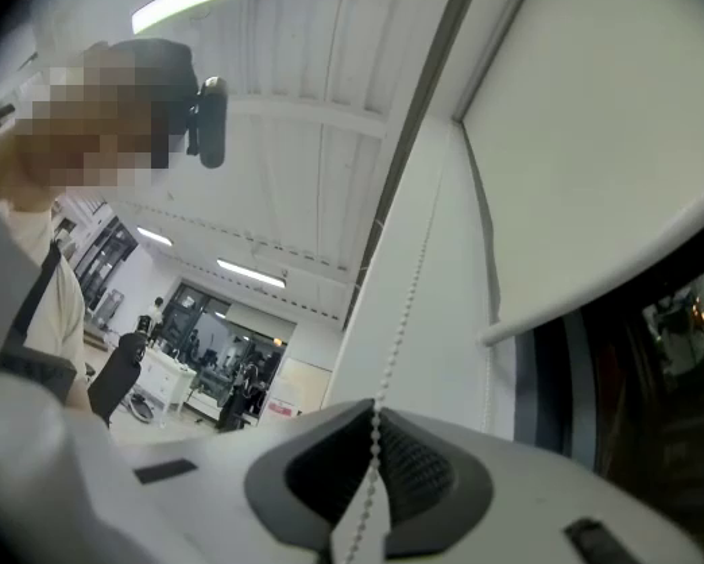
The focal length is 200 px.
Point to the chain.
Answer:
[405, 316]

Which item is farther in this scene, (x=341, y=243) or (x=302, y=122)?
(x=341, y=243)

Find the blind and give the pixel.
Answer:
(621, 122)

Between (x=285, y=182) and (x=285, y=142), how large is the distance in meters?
0.39

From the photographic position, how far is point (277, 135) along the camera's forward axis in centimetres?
142.7

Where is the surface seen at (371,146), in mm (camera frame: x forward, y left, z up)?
(1291, -113, 943)

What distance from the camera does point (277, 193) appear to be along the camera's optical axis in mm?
1920

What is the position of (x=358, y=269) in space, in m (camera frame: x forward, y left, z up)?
(2.199, -0.063, 0.139)

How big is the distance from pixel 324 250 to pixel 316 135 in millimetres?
1266

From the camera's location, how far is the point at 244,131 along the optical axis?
1.45 m

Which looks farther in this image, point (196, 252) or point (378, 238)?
point (196, 252)

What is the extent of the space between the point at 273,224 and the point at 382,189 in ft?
4.84

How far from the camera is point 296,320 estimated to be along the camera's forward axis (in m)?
3.90

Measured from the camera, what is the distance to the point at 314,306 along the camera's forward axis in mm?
3828

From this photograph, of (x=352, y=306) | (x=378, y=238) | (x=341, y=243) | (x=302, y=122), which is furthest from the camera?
(x=352, y=306)

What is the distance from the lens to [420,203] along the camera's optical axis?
0.32m

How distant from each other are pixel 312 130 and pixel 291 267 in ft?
5.35

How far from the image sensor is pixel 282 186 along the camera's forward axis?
6.021 feet

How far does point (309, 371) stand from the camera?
10.726 feet
